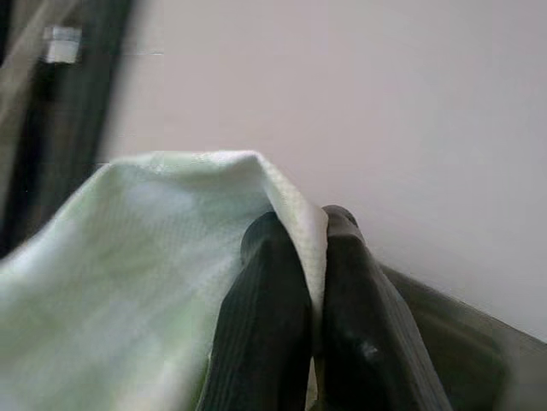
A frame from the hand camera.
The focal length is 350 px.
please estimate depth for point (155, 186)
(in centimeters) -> Roughly 8.3 centimeters.
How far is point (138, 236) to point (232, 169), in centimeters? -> Roughly 3.3 centimeters.
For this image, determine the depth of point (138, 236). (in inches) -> Roughly 3.5 inches.
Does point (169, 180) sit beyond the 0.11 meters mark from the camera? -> No.
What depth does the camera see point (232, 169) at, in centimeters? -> Roughly 7.6 centimeters.
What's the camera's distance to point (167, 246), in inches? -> Roughly 3.6 inches.
